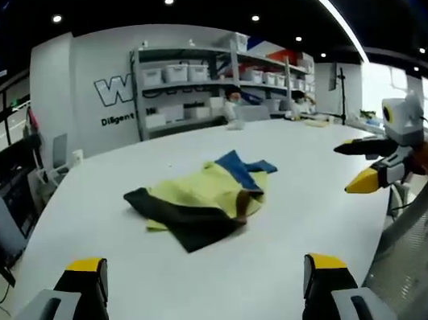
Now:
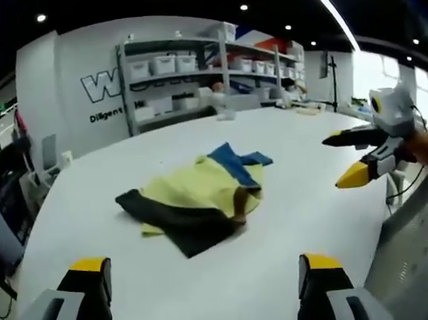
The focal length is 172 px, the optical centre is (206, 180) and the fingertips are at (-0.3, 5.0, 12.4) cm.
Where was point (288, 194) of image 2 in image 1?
[291, 199]
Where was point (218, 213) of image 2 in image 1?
[222, 214]
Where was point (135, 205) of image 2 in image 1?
[142, 202]
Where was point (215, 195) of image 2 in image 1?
[219, 197]
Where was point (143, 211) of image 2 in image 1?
[149, 208]
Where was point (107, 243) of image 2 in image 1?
[111, 237]
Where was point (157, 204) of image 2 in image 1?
[164, 203]
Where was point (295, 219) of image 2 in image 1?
[297, 222]
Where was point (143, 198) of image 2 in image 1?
[150, 197]
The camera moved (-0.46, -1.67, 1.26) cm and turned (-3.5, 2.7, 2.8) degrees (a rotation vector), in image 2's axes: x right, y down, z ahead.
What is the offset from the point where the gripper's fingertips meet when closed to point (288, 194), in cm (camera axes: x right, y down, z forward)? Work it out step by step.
Match in image 1: (291, 199)
Lens distortion: too large to triangulate
Depth: about 32.6 cm
Right of the camera: about 17.1 cm
Down from the camera: about 2.9 cm
From the fingertips = (right, down, depth) - fingertips = (17.1, 2.9, 32.6) - (-0.3, 5.0, 12.4) = (17.4, -2.1, 20.2) cm
Would closing now pinch that exact spot? no
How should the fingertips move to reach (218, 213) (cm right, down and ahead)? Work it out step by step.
Match in image 1: (222, 214)
Lens distortion: too large to triangulate
Depth: about 26.2 cm
Right of the camera: about 1.9 cm
Down from the camera: about 5.2 cm
From the fingertips = (right, down, depth) - fingertips = (1.9, 5.2, 26.2) - (-0.3, 5.0, 12.4) = (2.2, 0.2, 13.8) cm
Would closing now pinch that exact spot? no
